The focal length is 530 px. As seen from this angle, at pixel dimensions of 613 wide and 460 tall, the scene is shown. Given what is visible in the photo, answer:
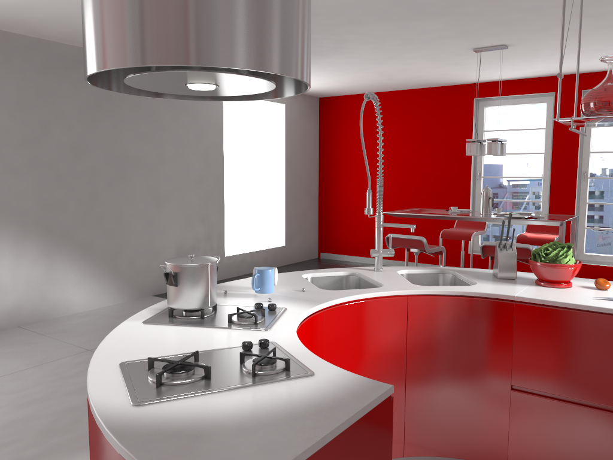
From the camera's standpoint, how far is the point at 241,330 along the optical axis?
5.77 feet

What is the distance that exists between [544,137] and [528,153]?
268 millimetres

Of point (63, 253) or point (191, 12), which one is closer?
point (191, 12)

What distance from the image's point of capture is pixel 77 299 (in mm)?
5285

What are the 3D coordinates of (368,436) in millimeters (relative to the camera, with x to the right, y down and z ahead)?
(142, 472, 1216)

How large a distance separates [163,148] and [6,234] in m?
1.95

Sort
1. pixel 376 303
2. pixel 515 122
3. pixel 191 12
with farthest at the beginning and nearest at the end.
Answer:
pixel 515 122 → pixel 376 303 → pixel 191 12

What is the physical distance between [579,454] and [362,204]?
20.3 ft

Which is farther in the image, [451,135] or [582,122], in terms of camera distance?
[451,135]

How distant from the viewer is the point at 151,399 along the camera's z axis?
1.21 metres

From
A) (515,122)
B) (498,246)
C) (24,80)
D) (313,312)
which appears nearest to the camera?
(313,312)

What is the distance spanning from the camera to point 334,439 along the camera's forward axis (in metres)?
1.09

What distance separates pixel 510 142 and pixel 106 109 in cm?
501

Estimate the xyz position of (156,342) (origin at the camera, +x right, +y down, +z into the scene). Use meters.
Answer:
(-0.46, 0.35, 1.63)

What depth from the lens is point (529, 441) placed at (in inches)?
90.2

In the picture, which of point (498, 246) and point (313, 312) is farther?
point (498, 246)

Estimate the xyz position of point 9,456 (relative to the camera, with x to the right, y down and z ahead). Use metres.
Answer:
(-1.47, 1.12, 2.63)

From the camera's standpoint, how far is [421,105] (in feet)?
24.8

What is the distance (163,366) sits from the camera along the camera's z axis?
1396mm

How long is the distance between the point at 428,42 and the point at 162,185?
325cm

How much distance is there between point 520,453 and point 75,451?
7.00ft

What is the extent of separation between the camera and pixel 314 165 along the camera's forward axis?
855cm

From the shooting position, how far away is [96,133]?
17.5 feet
